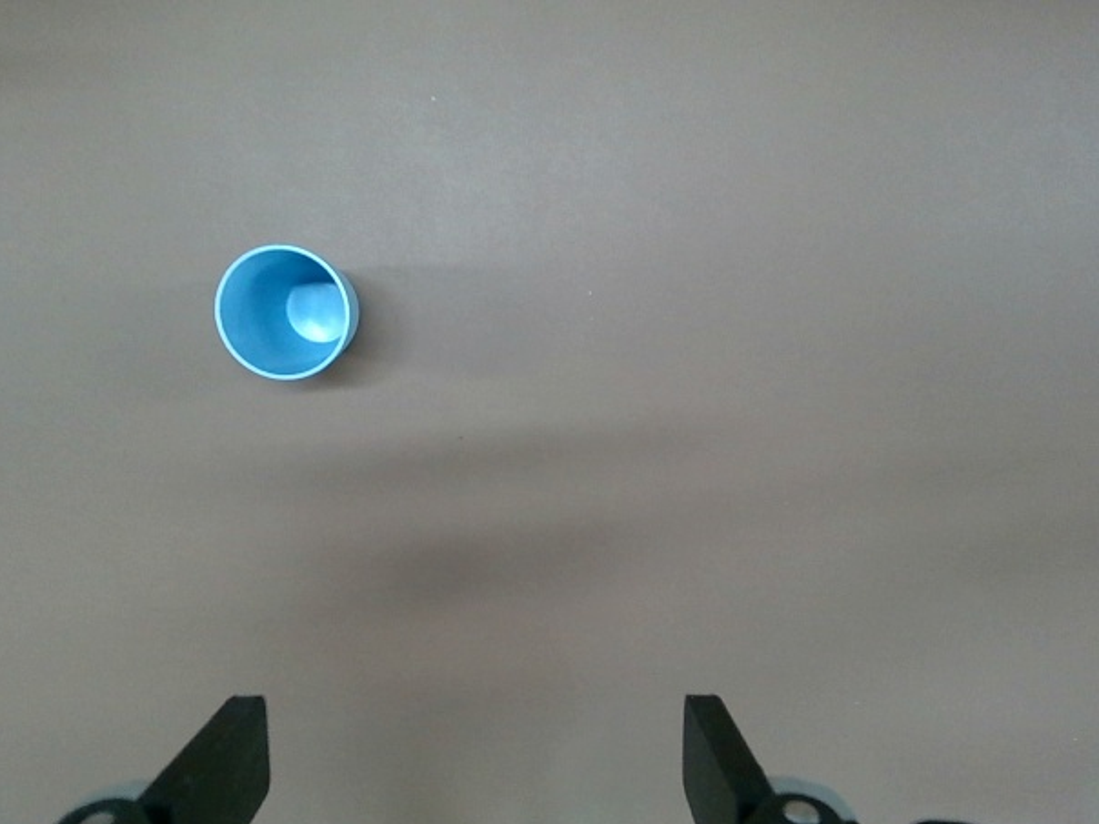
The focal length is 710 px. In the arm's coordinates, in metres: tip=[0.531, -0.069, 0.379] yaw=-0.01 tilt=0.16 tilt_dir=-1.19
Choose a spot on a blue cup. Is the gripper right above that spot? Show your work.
Blue cup: pixel (284, 308)
Going straight down, the gripper lands at: (477, 408)
Gap right in the image ≈ -0.137 m
Gap up in the image ≈ 0.080 m
Image right, in the arm's axes = (cos(yaw), sin(yaw)) = (cos(-0.01), sin(-0.01)) = (1.000, -0.010)
Image up, in the arm's axes = (-sin(yaw), cos(yaw)) = (0.010, 1.000)
Move = gap right × image right + gap up × image up = -0.137 × (1.000, -0.010) + 0.080 × (0.010, 1.000) = (-0.136, 0.081) m
New position = tip + move = (0.531, -0.069) + (-0.136, 0.081) = (0.395, 0.012) m
Length of the move = √((-0.136)² + 0.081²) = 0.158 m
Lined up (within 0.02 m)? 0.158 ≥ 0.02, so no
